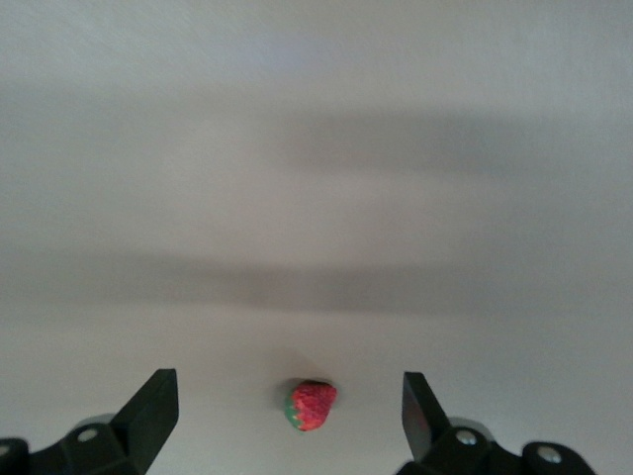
Operator: I'm trying to figure out if the spot at pixel 134,66 or the spot at pixel 286,320 is closer to the camera. Which? Answer in a sentence.
Robot: Between the spot at pixel 286,320 and the spot at pixel 134,66, the nearer to the camera turns out to be the spot at pixel 134,66.
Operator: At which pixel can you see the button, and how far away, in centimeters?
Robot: I don't see any button in this image.
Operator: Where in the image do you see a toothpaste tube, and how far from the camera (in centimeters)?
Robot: I can't answer that: there isn't a toothpaste tube in the photo.
